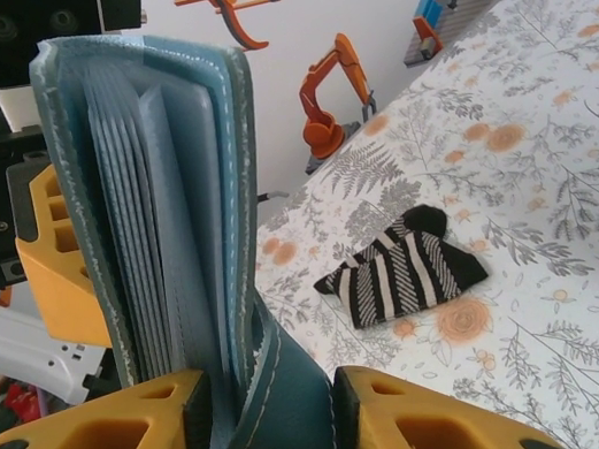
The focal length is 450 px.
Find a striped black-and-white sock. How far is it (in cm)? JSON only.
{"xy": [422, 272], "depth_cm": 44.3}
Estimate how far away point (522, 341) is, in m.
0.352
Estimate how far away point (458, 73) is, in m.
0.627
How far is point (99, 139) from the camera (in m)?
0.067
